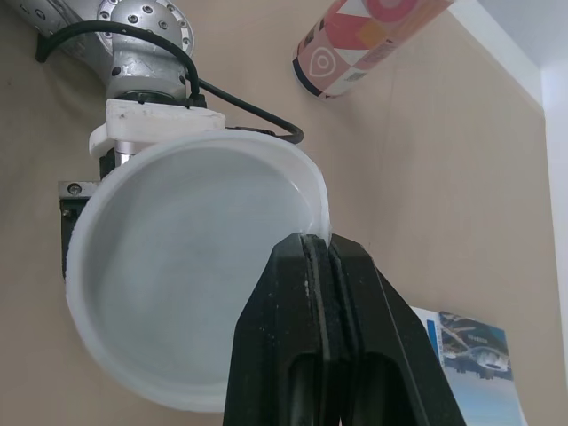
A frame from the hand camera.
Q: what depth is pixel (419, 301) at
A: 33.7 cm.
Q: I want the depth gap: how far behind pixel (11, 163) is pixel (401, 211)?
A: 16.1 cm.
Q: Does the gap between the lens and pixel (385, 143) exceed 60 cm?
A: No.
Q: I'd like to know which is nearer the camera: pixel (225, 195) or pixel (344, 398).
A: Pixel (344, 398).
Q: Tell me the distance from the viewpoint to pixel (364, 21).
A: 26.7 cm.
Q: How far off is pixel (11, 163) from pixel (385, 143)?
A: 32.1 cm.
